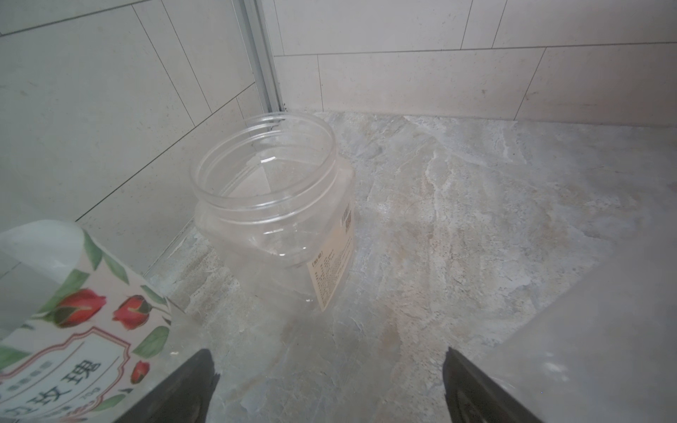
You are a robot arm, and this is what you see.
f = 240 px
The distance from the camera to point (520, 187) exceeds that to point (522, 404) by 10.7 centimetres.
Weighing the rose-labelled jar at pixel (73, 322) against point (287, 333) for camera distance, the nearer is the rose-labelled jar at pixel (73, 322).
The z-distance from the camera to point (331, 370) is 15.4 centimetres.
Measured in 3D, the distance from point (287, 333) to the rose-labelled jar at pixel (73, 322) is 11.4 centimetres.
